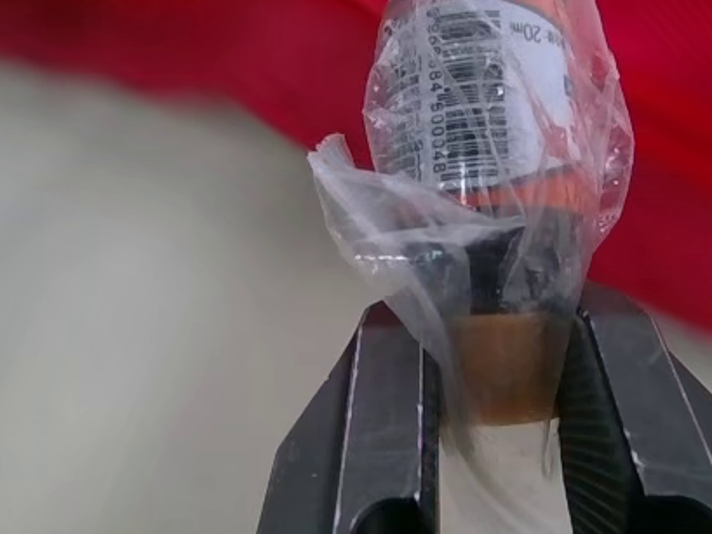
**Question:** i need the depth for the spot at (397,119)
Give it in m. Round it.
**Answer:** 0.09 metres, roughly.

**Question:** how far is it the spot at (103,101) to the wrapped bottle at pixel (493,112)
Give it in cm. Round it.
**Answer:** ~19 centimetres

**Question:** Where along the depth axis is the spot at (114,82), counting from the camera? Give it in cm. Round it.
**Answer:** Roughly 24 centimetres.

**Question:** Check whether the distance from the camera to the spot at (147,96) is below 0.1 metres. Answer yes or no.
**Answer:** no

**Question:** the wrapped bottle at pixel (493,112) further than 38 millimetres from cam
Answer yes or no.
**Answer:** yes

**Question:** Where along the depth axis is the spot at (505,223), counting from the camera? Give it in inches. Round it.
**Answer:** It's 3 inches away.

